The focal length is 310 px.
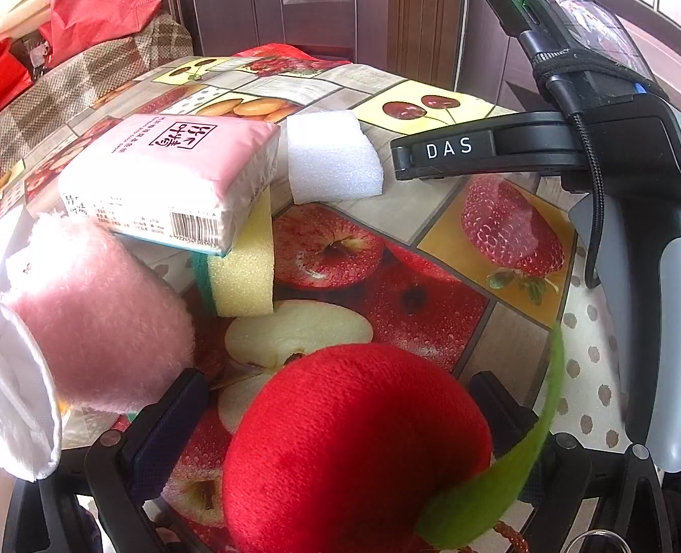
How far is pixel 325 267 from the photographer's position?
0.466 feet

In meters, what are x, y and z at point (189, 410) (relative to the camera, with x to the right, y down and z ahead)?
(-0.051, 0.044, 0.089)

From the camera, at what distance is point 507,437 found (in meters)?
0.07

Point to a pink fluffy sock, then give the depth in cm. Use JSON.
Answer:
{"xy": [89, 328], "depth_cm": 6.8}

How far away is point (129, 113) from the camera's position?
30.6 cm

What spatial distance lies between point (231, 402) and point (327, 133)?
0.16 meters

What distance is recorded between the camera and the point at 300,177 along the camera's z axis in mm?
157

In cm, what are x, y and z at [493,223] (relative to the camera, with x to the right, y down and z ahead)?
(8.6, -3.0, 16.0)

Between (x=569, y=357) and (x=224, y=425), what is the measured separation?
14.8 centimetres

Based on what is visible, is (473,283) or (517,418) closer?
(517,418)

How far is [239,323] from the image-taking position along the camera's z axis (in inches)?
4.92

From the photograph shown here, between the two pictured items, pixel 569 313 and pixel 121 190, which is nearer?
pixel 121 190

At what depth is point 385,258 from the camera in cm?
14.5

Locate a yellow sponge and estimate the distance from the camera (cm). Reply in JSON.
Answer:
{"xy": [246, 262], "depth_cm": 10.3}

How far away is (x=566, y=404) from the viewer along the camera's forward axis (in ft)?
0.32

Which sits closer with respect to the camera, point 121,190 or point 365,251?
point 121,190

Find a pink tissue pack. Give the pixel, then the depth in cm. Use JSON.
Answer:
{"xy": [175, 176], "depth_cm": 7.3}

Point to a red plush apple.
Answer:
(352,465)

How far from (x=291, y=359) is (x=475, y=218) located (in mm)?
123

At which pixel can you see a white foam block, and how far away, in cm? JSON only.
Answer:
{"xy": [332, 156], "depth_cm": 16.2}

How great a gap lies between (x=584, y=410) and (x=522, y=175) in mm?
160

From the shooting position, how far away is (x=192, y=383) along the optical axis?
3.67 inches
